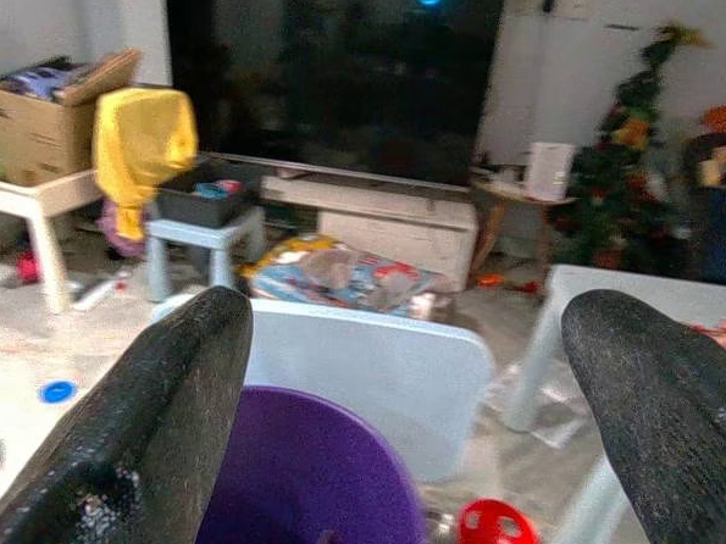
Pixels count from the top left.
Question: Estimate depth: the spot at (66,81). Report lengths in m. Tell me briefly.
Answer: Roughly 1.386 m.

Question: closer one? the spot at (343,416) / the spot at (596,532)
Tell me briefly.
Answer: Looks like the spot at (343,416).

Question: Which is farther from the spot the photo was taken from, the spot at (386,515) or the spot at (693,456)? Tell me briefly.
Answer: The spot at (386,515), by depth.

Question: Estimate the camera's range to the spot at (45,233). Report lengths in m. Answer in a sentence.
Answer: I'd estimate 1.351 m.

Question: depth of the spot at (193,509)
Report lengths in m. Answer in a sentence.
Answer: It's roughly 0.073 m from the lens.

